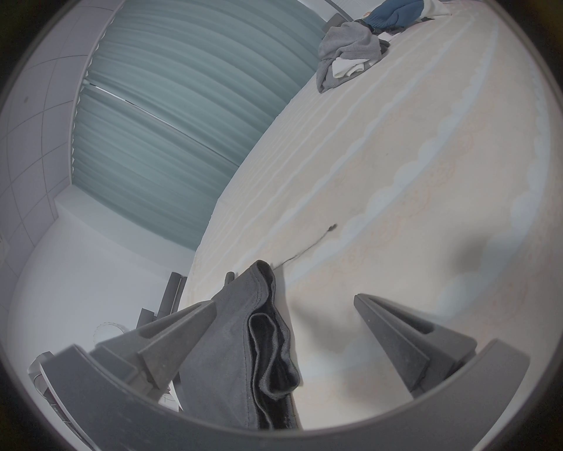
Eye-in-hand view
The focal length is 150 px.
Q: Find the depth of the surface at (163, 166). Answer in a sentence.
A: The distance from the camera to the surface at (163, 166) is 1352 mm.
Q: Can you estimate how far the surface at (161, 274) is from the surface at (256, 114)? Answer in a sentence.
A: The surface at (161, 274) lies at a distance from the surface at (256, 114) of about 2451 mm.
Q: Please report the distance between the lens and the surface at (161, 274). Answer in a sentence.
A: The range from the camera to the surface at (161, 274) is 1861 mm.
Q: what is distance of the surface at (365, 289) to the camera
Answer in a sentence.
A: The camera is separated from the surface at (365, 289) by 79 mm.
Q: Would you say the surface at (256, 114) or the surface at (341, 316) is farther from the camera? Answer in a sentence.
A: Checking the surface at (256, 114) against the surface at (341, 316), the farther from the camera turns out to be the surface at (256, 114).
